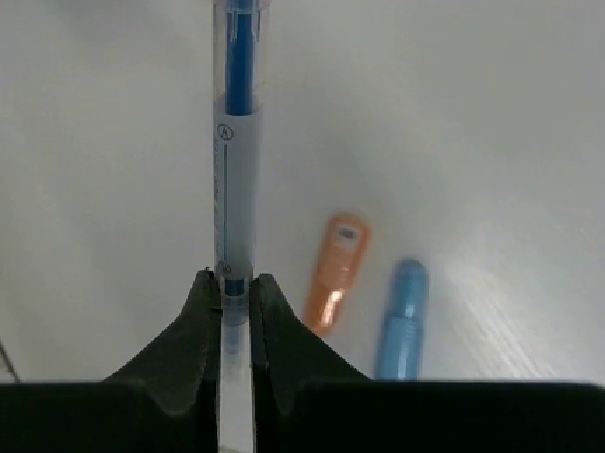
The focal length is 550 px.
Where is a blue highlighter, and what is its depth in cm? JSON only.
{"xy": [404, 316], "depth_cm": 35.5}
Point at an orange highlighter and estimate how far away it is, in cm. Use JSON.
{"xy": [345, 241], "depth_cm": 36.8}
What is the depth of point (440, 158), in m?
0.364
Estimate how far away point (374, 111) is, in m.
0.379
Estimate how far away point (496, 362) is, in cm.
34.6
